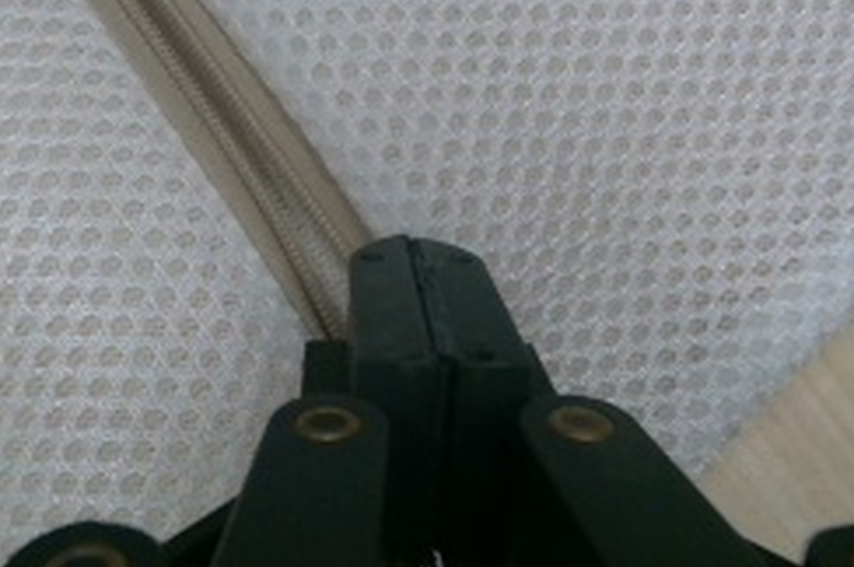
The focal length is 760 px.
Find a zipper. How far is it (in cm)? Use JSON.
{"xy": [162, 33], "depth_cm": 10.2}
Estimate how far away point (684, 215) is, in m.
0.10
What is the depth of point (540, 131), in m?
0.10
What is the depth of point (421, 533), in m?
0.07
